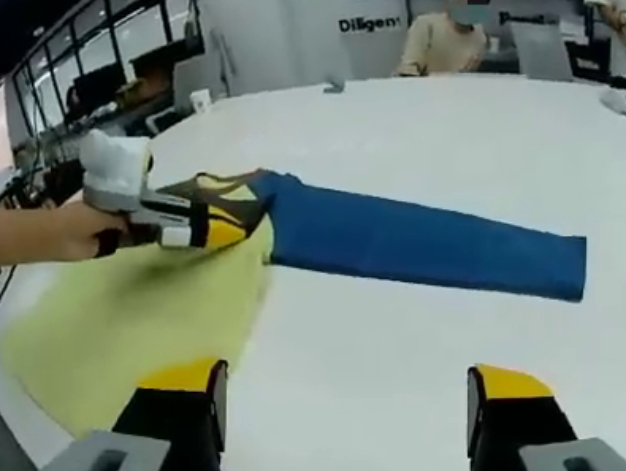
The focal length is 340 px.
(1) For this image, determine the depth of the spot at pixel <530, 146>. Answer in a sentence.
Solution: The spot at pixel <530, 146> has a depth from the camera of 47.0 centimetres.
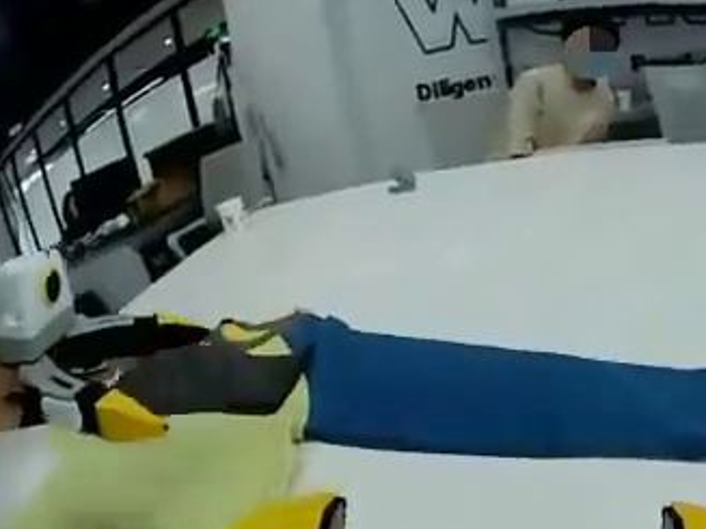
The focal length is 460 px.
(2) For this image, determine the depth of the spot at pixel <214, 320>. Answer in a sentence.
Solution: The spot at pixel <214, 320> has a depth from the camera of 45.6 centimetres.
